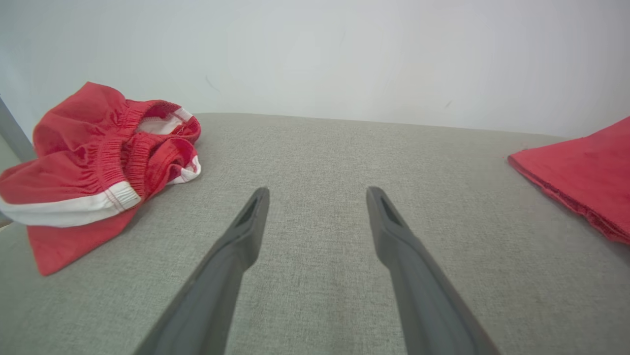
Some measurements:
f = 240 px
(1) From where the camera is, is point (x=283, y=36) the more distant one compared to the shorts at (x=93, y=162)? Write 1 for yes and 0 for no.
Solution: 1
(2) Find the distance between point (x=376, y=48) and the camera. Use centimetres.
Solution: About 50.4 cm.
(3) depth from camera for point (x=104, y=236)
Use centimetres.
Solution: About 19.8 cm.
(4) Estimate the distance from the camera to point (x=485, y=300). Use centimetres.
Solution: About 16.9 cm.
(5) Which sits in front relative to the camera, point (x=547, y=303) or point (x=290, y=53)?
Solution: Point (x=547, y=303).
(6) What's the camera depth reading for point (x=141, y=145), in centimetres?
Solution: About 24.2 cm.
